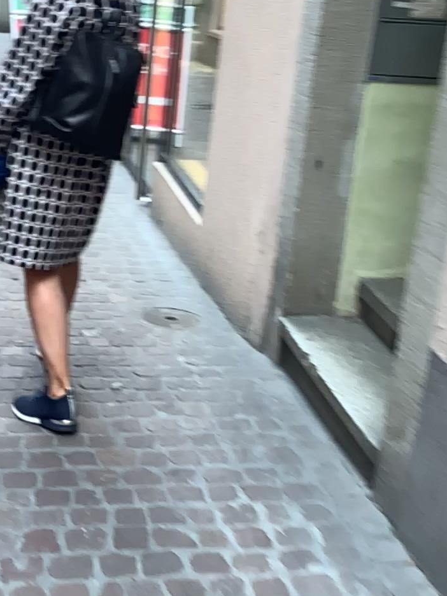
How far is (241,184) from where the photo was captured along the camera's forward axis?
13.5ft

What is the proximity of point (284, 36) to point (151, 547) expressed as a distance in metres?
2.04

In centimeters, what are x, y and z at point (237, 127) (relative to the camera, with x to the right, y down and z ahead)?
(6, -71, 419)

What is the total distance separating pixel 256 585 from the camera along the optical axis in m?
2.41

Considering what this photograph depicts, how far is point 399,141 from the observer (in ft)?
11.5

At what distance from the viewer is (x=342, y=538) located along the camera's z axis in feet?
8.72

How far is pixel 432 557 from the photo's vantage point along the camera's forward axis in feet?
8.15

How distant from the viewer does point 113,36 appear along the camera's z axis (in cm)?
283

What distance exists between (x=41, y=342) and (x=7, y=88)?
76 cm

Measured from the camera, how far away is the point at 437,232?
242 cm

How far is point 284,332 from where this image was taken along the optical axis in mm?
3597

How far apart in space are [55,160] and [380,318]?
4.12 ft

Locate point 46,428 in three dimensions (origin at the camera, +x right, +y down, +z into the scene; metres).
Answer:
(-0.53, 0.39, 3.07)

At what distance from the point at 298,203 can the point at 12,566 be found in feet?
5.49

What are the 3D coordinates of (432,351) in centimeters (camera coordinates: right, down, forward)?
(49, 12, 246)

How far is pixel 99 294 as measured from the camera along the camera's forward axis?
443 cm
